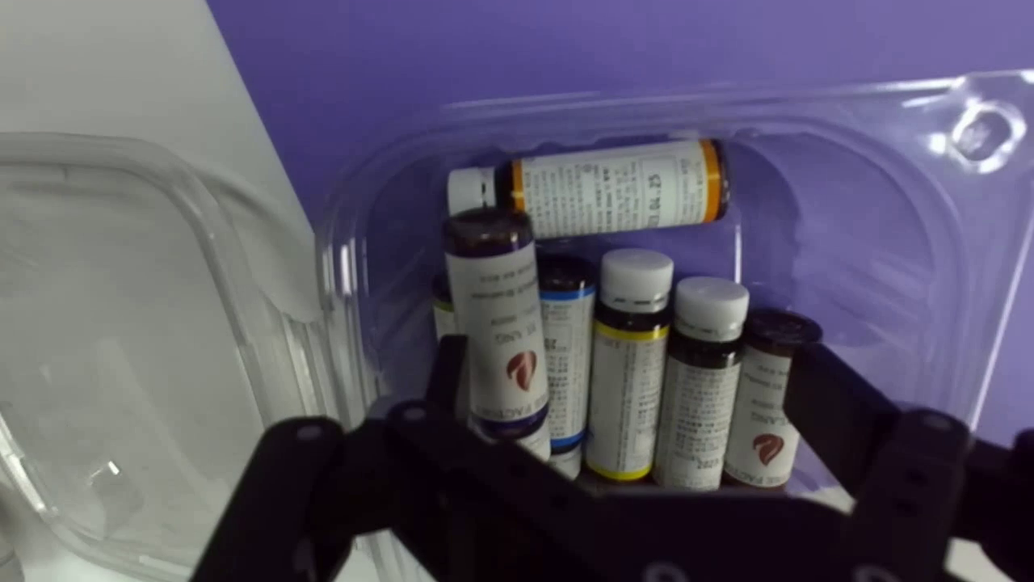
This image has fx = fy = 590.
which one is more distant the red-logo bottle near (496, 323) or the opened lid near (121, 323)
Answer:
The opened lid.
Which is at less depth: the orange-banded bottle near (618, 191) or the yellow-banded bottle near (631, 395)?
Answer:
The orange-banded bottle.
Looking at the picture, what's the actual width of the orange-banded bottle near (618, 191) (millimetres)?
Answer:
Approximately 23 millimetres.
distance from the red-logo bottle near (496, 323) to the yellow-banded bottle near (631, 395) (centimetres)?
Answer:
Approximately 5.8 centimetres.
